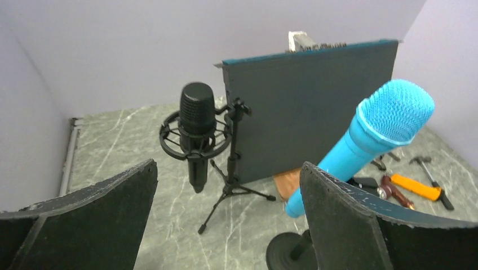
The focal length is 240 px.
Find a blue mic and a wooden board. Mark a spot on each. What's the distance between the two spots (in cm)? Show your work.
Blue mic: at (394, 113), depth: about 18.3 cm
Wooden board: at (286, 179), depth: about 63.5 cm
Gap across the image: about 13.0 cm
Depth gap = 63.5 - 18.3 = 45.2 cm
Straight-line distance = sqrt(gap across the image^2 + depth gap^2) = sqrt(13.0^2 + 45.2^2) = 47.0 cm
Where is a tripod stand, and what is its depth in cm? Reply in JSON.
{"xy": [241, 109], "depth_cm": 37.6}
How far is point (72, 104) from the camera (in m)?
0.737
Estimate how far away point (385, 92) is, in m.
0.190
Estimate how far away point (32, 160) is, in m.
0.545
